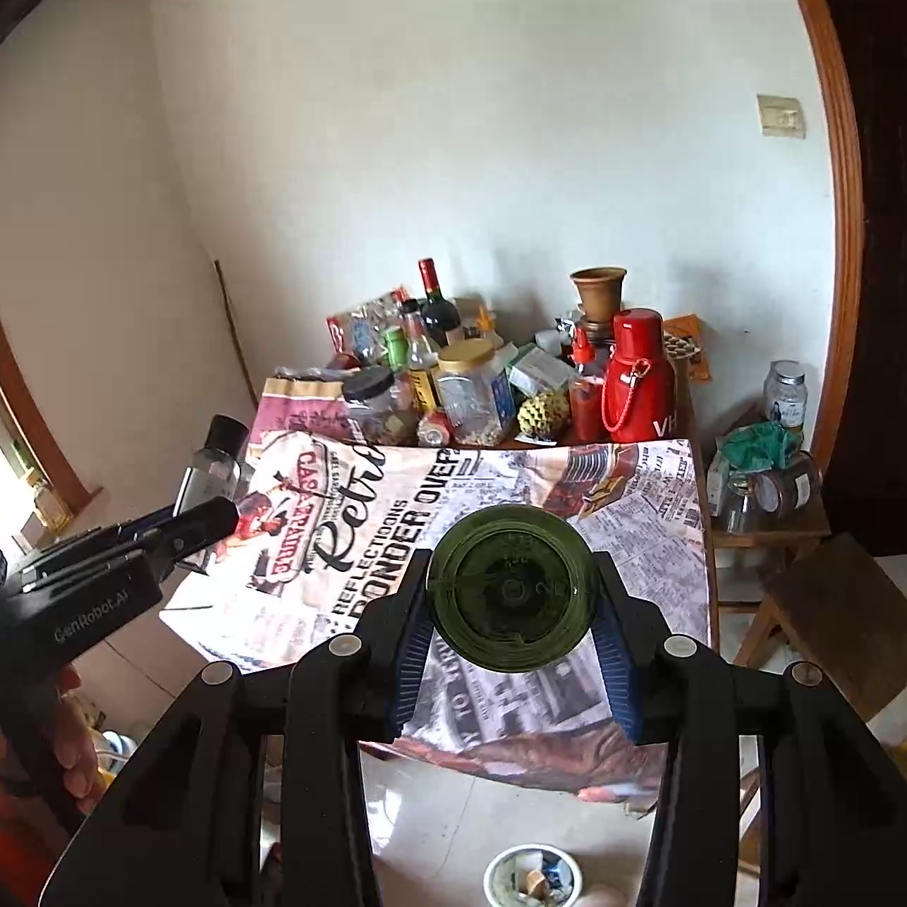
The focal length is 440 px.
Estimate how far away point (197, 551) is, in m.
0.143
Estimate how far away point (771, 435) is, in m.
0.707
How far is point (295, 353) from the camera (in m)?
1.058
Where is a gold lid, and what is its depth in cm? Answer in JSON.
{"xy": [470, 354], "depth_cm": 63.0}
